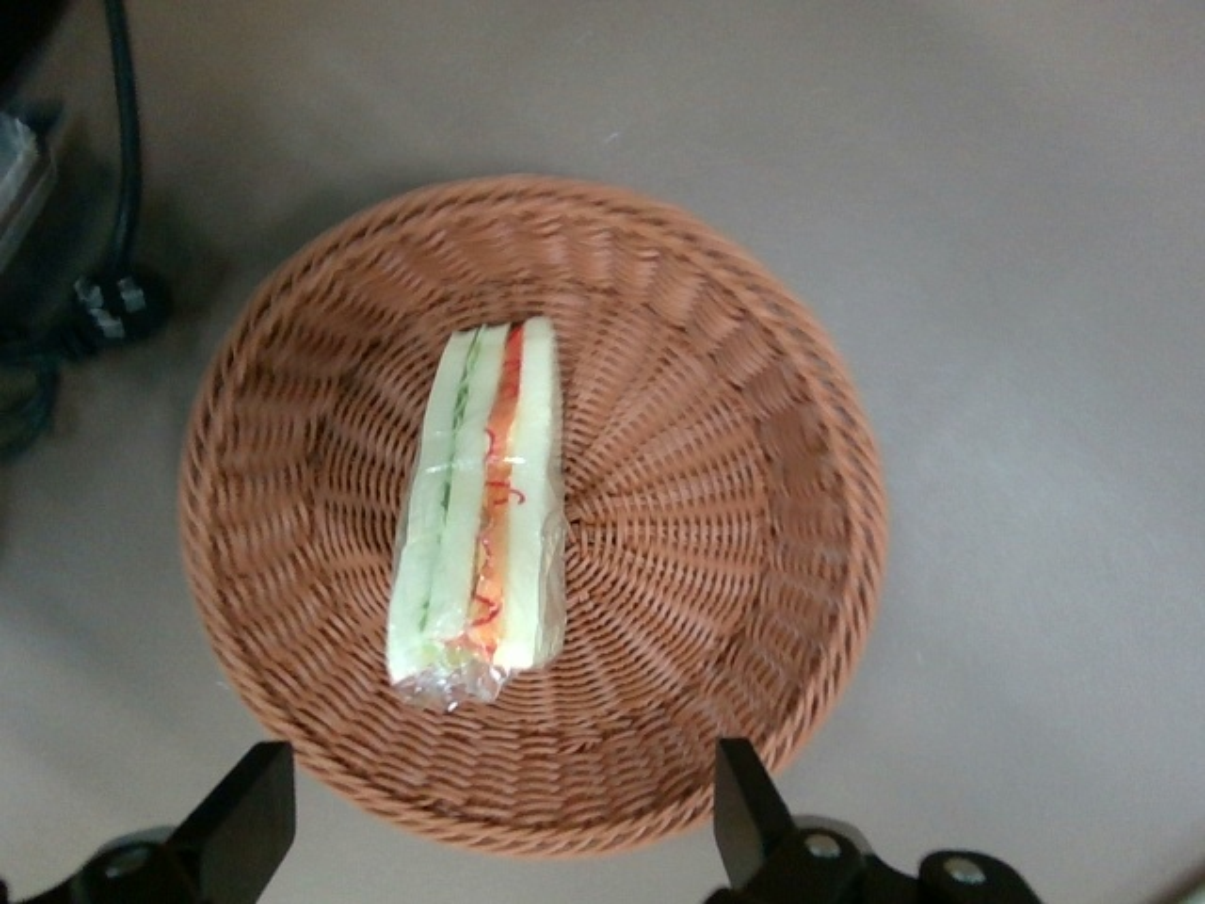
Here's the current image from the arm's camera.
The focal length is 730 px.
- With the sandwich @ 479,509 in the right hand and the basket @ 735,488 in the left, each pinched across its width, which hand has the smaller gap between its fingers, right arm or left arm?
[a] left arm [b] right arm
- b
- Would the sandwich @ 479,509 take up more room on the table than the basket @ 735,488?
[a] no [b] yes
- a
